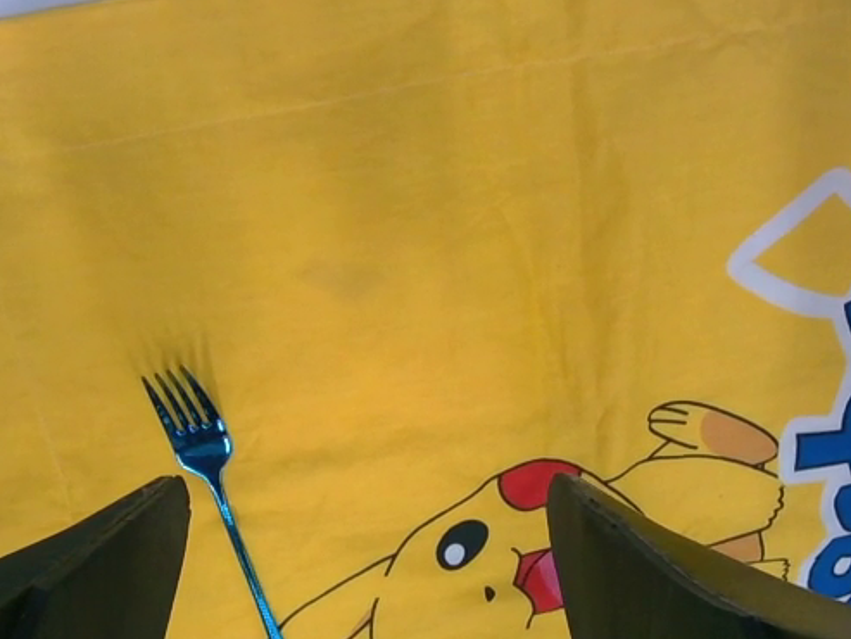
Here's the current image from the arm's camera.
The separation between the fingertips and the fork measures 153 mm.
